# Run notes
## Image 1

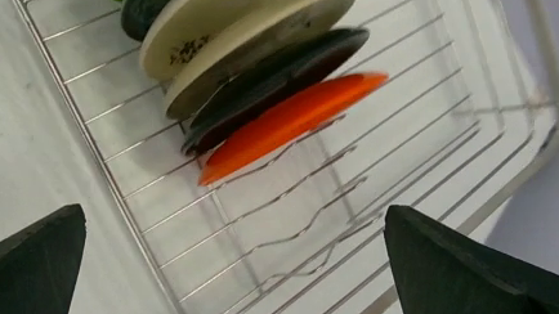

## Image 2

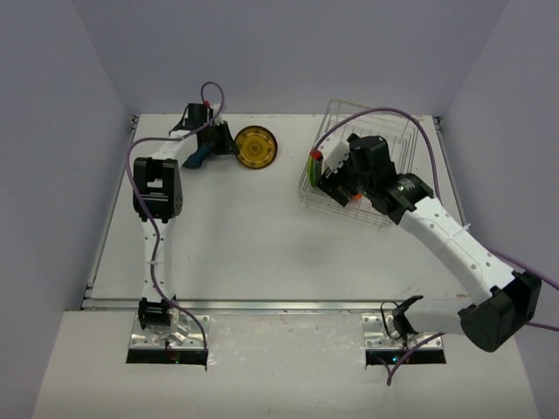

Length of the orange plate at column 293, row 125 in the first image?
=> 118 millimeters.
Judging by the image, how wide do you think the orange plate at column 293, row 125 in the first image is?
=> 22 millimeters.
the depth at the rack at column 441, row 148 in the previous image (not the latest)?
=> 552 millimeters.
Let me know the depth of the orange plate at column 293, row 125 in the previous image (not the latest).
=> 287 millimeters.
